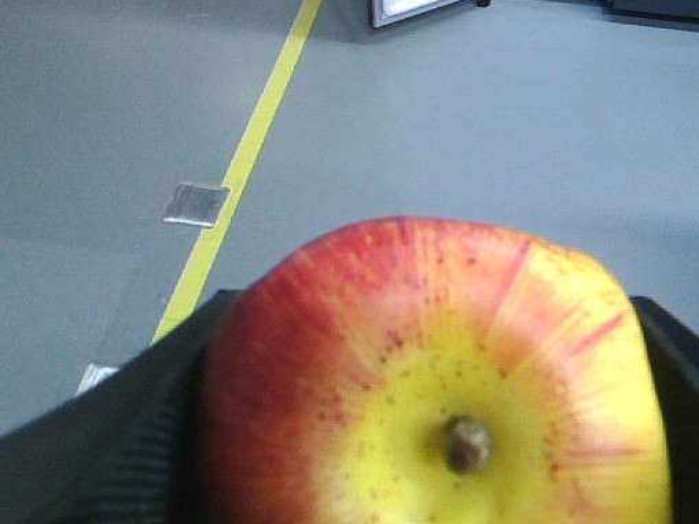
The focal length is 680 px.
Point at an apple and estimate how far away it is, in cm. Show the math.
Location: (422, 369)
Edge pixels: (203, 370), (648, 370)
Apparent size = 648 - 203 = 445 px
Actual size ~ 6.1 cm
Distance from the camera = focal length * actual size / apparent size = 680 * 6.1 / 445 = 9.3 cm
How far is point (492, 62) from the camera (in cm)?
191.5
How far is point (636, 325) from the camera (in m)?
0.097
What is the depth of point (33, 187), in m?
1.586
